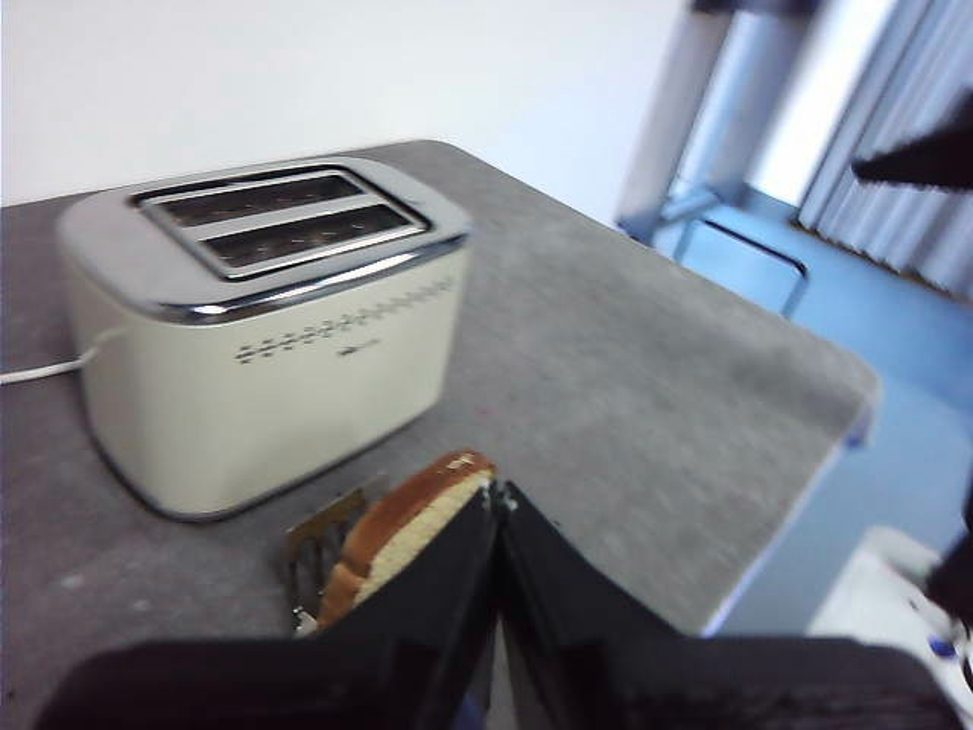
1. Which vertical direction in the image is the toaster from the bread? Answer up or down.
Up.
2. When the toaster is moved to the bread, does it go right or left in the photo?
Right.
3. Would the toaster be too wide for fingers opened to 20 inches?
No.
